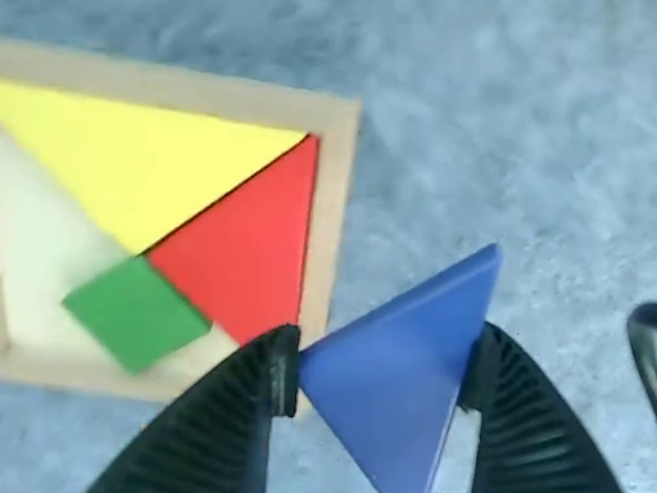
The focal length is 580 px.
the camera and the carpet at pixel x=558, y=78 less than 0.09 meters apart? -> No
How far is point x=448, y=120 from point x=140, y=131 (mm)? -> 87 millimeters
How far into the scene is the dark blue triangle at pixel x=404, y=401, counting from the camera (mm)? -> 117 millimeters
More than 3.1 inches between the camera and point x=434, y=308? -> Yes
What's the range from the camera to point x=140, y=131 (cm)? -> 17 centimeters
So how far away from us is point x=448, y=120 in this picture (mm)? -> 166 millimeters
